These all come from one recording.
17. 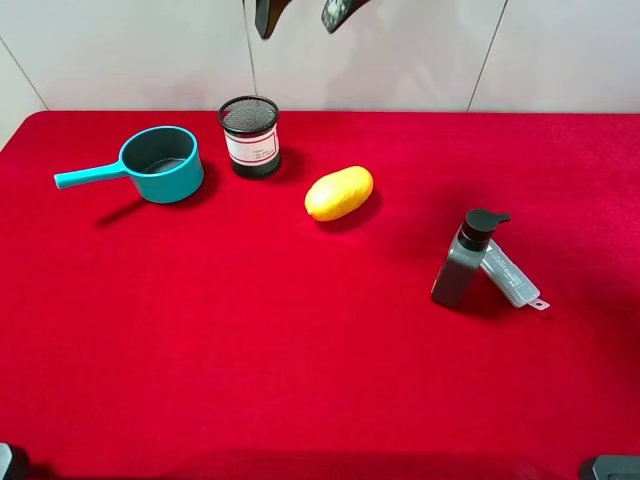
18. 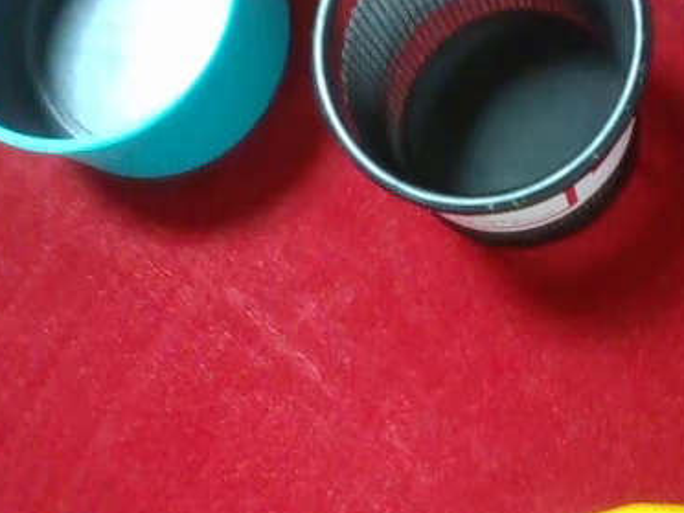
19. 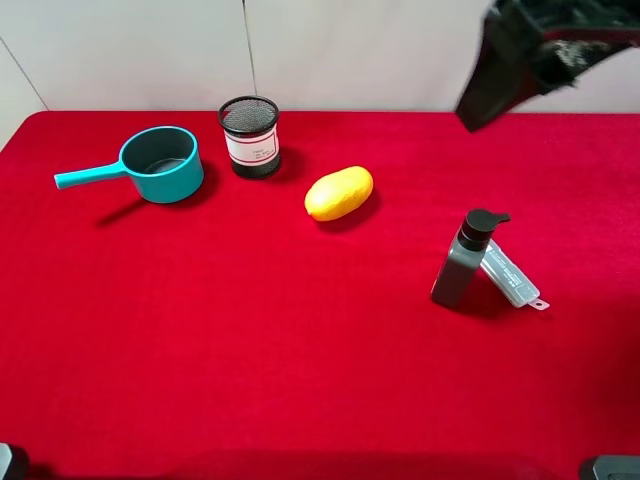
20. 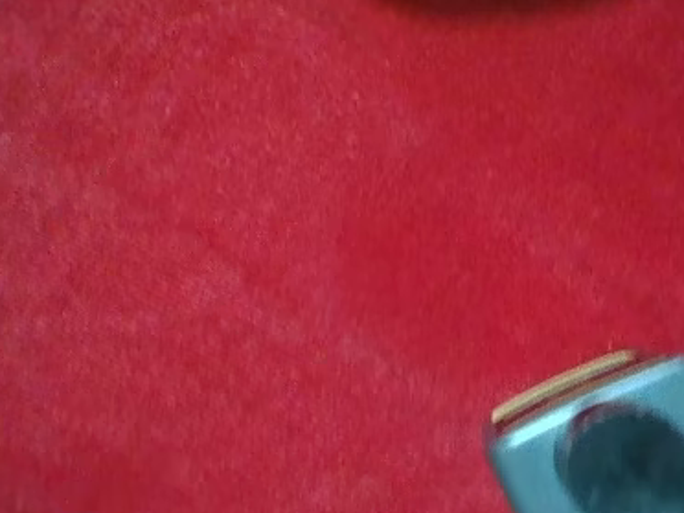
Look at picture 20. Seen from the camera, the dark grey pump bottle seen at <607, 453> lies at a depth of 26 centimeters.
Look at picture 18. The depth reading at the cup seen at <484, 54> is 38 centimeters.
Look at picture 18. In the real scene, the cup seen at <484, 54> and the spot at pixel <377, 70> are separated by 5 centimeters, point to point.
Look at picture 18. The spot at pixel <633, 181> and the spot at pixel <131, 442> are 20 centimeters apart.
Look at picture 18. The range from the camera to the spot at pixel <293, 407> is 39 centimeters.
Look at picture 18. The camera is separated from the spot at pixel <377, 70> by 34 centimeters.
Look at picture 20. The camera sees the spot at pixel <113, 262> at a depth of 42 centimeters.
